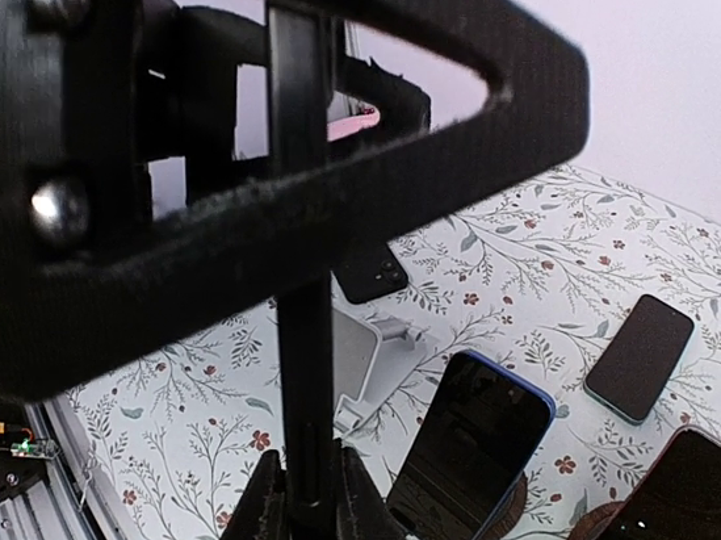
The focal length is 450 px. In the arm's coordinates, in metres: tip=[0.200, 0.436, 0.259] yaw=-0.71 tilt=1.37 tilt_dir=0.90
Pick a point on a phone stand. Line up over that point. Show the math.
Phone stand: pixel (591, 524)
Where the gripper would land: (308, 465)
Gap right in the picture ≈ 0.164 m
Gap up in the picture ≈ 0.015 m, after correcting for the viewing angle (in raw pixels, the point is below the landing spot)
Picture right, in the arm's axes = (cos(yaw), sin(yaw)) = (cos(-0.71), sin(-0.71)) = (0.758, -0.652)
Picture up, in the arm's axes = (-sin(yaw), cos(yaw)) = (0.652, 0.758)
Move = gap right · picture right + gap up · picture up = 0.164 · (0.758, -0.652) + 0.015 · (0.652, 0.758) = (0.134, -0.096) m
Goal = tip + move = (0.200, 0.436) + (0.134, -0.096) = (0.334, 0.340) m
Length of the move = √(0.134² + (-0.096)²) = 0.165 m
Lined up to begin with (within 0.02 m)? 0.165 ≥ 0.02, so no
